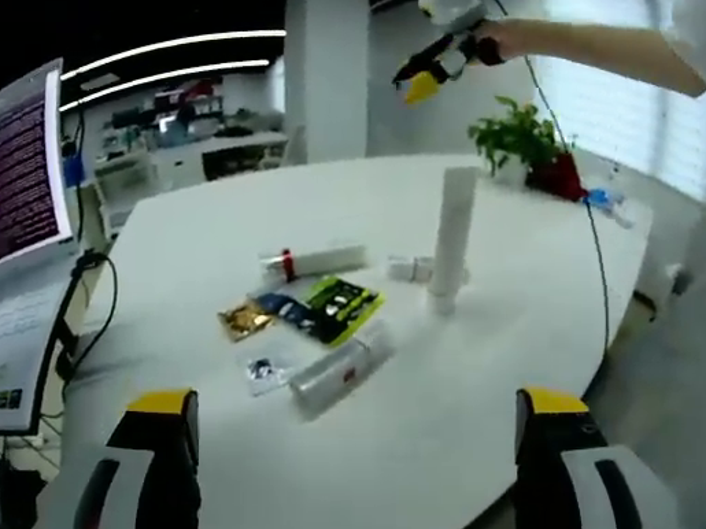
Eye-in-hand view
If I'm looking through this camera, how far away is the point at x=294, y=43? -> 2.42 m
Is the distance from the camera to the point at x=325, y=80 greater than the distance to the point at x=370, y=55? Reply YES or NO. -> NO
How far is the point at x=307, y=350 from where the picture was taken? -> 0.32 m
